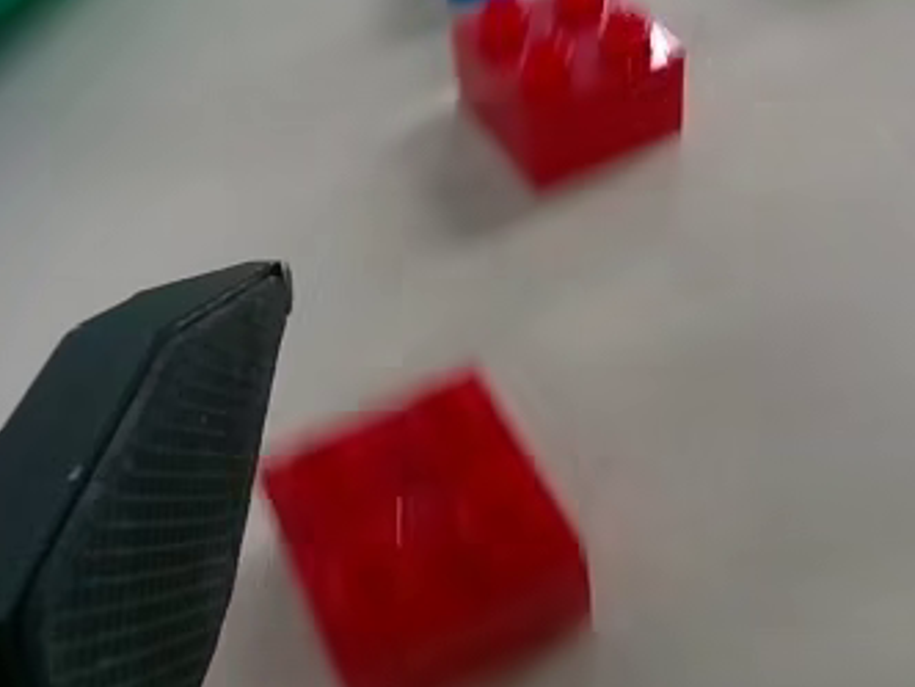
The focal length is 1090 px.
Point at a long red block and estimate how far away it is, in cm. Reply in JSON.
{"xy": [434, 550], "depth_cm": 12.9}
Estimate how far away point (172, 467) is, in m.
0.07
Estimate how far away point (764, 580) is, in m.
0.14
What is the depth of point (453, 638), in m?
0.13
